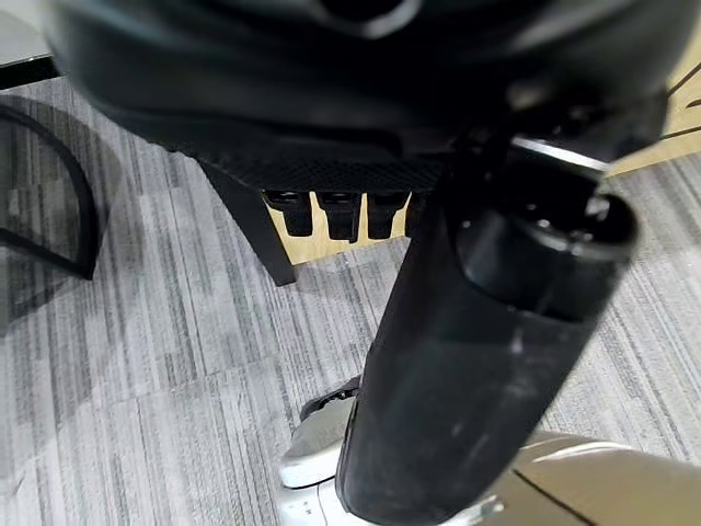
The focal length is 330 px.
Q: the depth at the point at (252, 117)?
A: 5 cm, roughly.
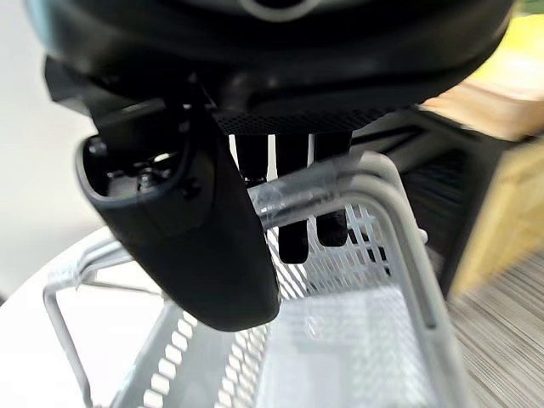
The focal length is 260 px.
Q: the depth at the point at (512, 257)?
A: 72 cm, roughly.
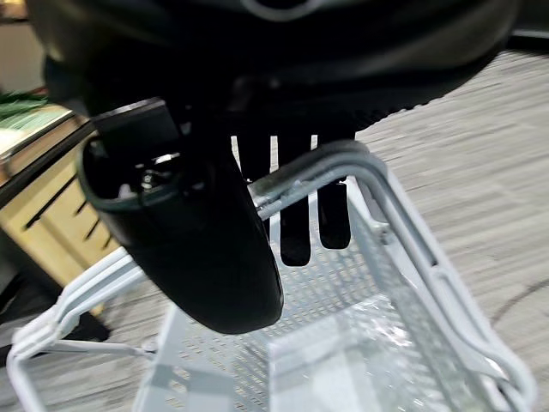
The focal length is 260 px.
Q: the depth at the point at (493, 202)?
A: 99 cm, roughly.
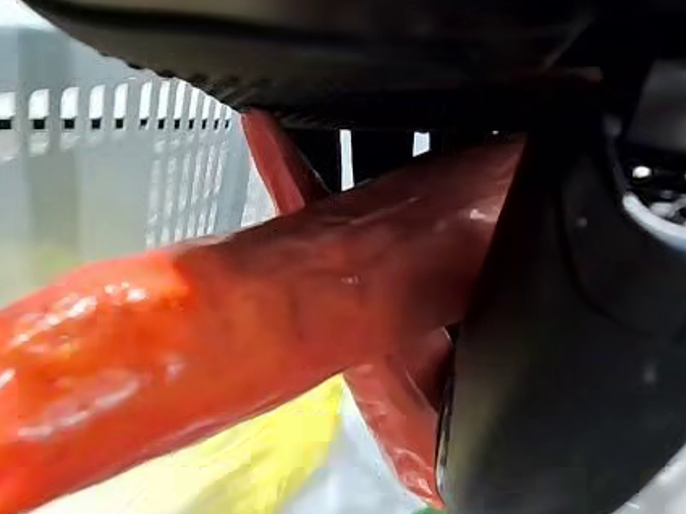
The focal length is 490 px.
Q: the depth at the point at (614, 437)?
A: 7 cm, roughly.
